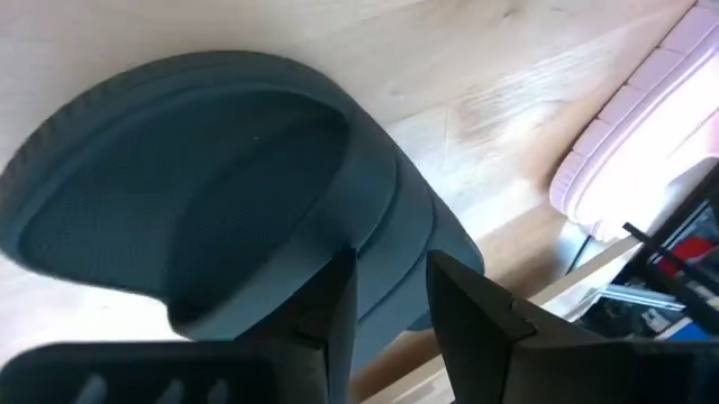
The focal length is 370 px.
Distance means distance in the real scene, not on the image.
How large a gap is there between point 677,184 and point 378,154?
22.25 inches

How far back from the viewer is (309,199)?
0.352 feet

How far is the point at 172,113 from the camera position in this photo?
9.1cm

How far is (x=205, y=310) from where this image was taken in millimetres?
112

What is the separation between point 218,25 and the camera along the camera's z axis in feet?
0.337

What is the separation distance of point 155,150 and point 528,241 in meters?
0.333

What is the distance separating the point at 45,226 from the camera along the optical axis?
0.280ft

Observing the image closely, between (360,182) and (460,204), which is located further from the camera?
(460,204)

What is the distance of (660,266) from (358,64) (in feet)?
2.593

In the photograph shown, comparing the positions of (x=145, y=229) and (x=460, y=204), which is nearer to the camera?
(x=145, y=229)

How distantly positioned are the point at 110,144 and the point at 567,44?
0.204m

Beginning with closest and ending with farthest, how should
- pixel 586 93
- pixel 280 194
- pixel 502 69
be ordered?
pixel 280 194 → pixel 502 69 → pixel 586 93

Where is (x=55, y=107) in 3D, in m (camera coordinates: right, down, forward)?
(-0.083, -0.027, 0.097)

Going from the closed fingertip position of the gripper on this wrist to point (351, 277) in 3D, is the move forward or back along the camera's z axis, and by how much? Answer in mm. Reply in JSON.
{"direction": "back", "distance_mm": 23}

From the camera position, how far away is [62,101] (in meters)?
0.097

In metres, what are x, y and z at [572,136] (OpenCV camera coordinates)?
(0.147, -0.049, 0.253)

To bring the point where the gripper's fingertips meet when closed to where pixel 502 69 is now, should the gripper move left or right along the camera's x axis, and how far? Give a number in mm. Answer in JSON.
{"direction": "right", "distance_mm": 57}

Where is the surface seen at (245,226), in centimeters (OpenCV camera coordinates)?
(-3.6, 0.6, 11.1)

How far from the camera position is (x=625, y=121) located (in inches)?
8.91

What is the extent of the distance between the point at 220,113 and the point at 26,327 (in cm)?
12.2

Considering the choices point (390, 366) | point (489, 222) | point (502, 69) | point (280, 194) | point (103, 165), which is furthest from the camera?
point (390, 366)

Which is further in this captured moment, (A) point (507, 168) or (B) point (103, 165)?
(A) point (507, 168)

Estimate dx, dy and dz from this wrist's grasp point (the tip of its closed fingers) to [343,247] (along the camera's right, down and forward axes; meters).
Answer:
(-0.016, -0.006, 0.002)

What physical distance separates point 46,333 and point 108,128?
114mm

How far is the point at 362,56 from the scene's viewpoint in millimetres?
132

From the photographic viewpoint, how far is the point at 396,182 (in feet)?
0.373

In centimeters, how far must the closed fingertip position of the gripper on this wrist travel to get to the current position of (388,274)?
1.4
